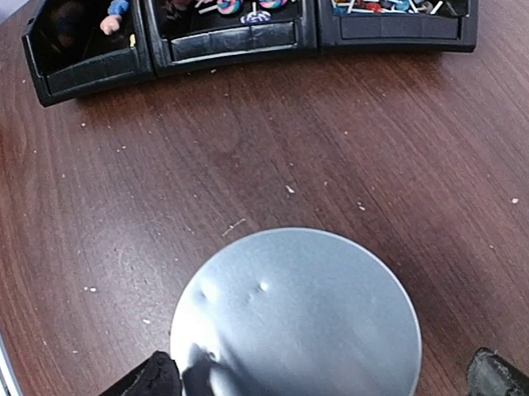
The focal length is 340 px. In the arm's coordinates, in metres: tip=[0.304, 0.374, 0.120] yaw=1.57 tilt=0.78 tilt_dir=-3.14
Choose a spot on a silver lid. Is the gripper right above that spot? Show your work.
Silver lid: pixel (297, 335)
Where the gripper would land: (322, 373)
Offset right in the picture: about -0.008 m
Offset up in the picture: about 0.013 m
Picture right, in the arm's axes = (cos(yaw), sin(yaw)) = (cos(1.57), sin(1.57)) = (0.001, 1.000)
Picture up, in the arm's axes = (-sin(yaw), cos(yaw)) = (-1.000, 0.001)
Move = offset right * picture right + offset up * picture up = -0.008 * (0.001, 1.000) + 0.013 * (-1.000, 0.001) = (-0.013, -0.008) m
Goal = tip + move = (0.304, 0.374) + (-0.013, -0.008) = (0.291, 0.366) m
Length of the move = sqrt((-0.013)^2 + (-0.008)^2) = 0.015 m
Lined up (within 0.02 m)? 0.015 < 0.02, so yes
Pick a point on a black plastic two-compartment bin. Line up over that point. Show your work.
Black plastic two-compartment bin: pixel (67, 50)
Where the gripper would land: (322, 373)
Offset right in the picture: about -0.231 m
Offset up in the picture: about 0.231 m
Picture right, in the arm's axes = (cos(yaw), sin(yaw)) = (cos(1.57), sin(1.57)) = (0.001, 1.000)
Picture up, in the arm's axes = (-sin(yaw), cos(yaw)) = (-1.000, 0.001)
Move = offset right * picture right + offset up * picture up = -0.231 * (0.001, 1.000) + 0.231 * (-1.000, 0.001) = (-0.231, -0.231) m
Goal = tip + move = (0.304, 0.374) + (-0.231, -0.231) = (0.073, 0.143) m
Length of the move = sqrt((-0.231)^2 + (-0.231)^2) = 0.327 m
Lined up before the move (within 0.02 m)? 0.327 >= 0.02, so no
